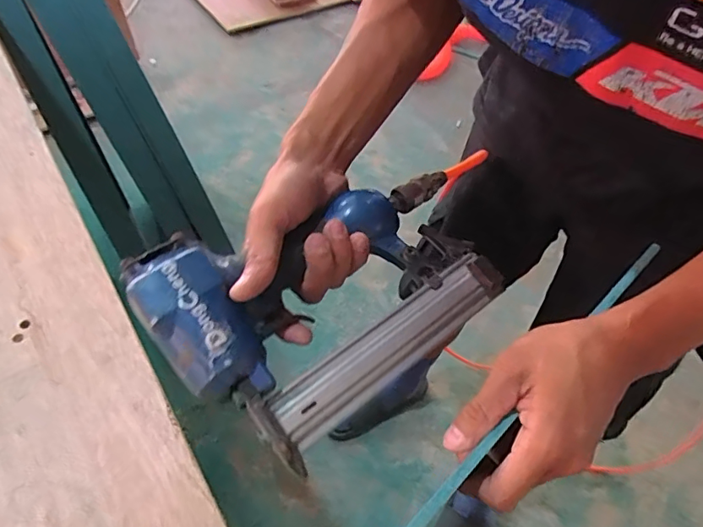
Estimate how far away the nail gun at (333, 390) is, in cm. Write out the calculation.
Opposite edges: (169, 366), (500, 273)
Physical size ≈ 24.8 cm
Apparent size = √((500 - 169)² + (366 - 273)²) = 344 px
Focal length ≈ 500 px
Distance = focal length · physical size / apparent size = 500 · 24.8 / 344 = 36.0 cm
